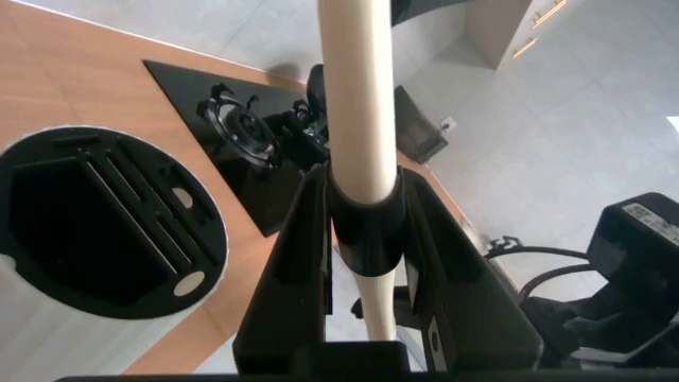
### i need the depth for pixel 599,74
approximately 1.88 m

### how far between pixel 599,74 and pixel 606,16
approximately 0.30 m

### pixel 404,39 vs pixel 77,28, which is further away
pixel 404,39

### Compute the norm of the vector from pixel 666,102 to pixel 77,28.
approximately 2.54 m

